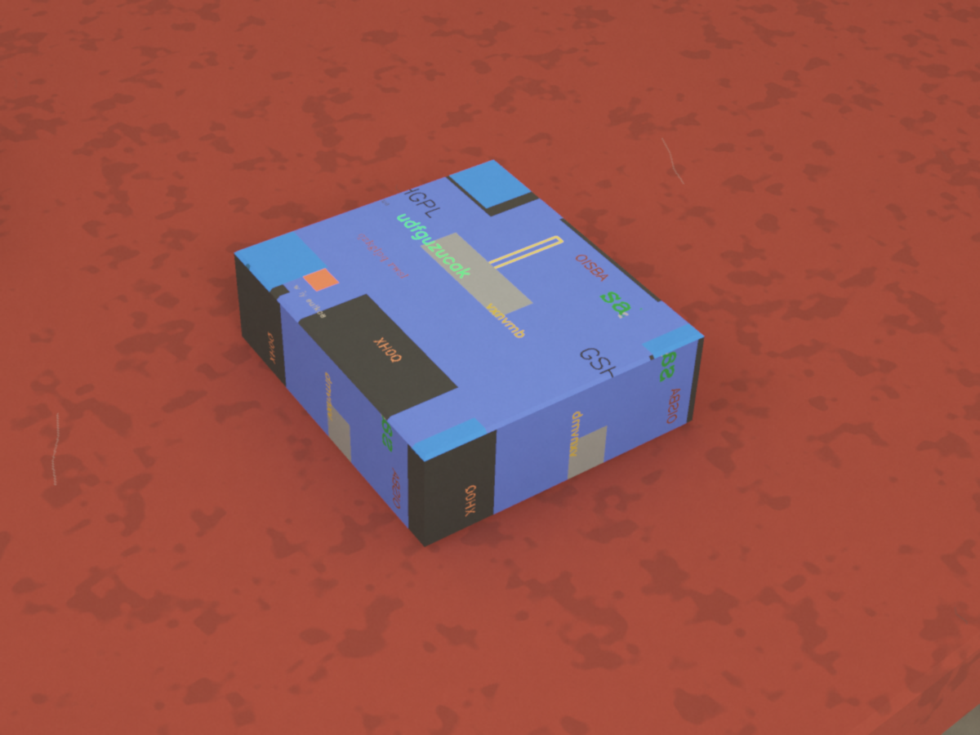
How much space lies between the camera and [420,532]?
34.7 cm

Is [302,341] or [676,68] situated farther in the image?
[676,68]

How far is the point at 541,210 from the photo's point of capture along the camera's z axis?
39.8 centimetres

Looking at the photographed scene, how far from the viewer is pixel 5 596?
0.336m

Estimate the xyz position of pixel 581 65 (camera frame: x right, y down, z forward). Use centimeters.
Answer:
(2.8, -9.4, 50.5)

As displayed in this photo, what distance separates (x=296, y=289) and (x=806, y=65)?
0.700 feet

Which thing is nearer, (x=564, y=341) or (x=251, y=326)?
(x=564, y=341)

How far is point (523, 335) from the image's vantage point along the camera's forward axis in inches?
14.23

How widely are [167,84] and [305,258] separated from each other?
13.6 cm

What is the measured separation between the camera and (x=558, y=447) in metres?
0.356

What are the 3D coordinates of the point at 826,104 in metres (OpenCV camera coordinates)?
(0.103, -0.080, 0.491)

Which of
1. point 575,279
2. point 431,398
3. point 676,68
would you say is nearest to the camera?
point 431,398

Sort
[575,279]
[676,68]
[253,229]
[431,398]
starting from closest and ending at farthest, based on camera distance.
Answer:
[431,398]
[575,279]
[253,229]
[676,68]

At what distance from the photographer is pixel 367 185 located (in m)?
0.452

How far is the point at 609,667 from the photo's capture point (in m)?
0.326

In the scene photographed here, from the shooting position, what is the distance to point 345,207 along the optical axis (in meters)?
0.444

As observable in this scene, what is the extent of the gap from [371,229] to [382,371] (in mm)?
53

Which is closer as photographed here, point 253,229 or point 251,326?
point 251,326

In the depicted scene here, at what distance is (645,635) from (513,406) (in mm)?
55

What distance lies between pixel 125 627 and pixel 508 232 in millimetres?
132

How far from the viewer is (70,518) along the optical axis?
0.353m

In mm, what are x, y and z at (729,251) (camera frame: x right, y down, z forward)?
(64, -31, 433)

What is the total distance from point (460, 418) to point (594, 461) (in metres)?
0.041
